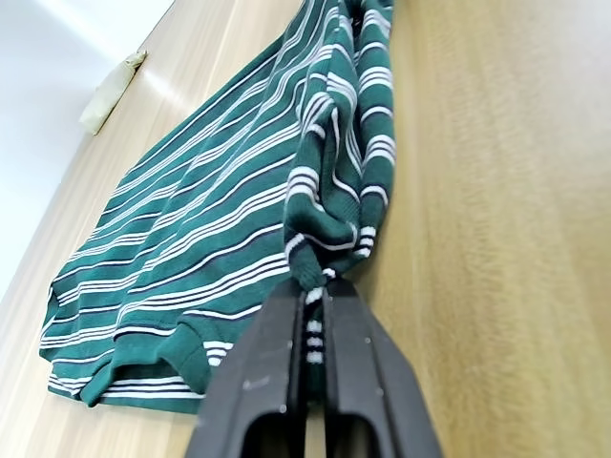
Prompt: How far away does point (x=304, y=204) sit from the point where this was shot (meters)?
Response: 0.091 m or so.

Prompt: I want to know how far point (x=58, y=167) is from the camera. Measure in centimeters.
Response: Maybe 66.8 cm.

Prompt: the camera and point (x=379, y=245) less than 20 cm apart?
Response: Yes

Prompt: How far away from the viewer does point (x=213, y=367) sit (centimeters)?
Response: Roughly 11.7 cm.

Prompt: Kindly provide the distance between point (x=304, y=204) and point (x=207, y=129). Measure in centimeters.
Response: Approximately 21.3 cm.

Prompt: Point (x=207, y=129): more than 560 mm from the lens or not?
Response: No

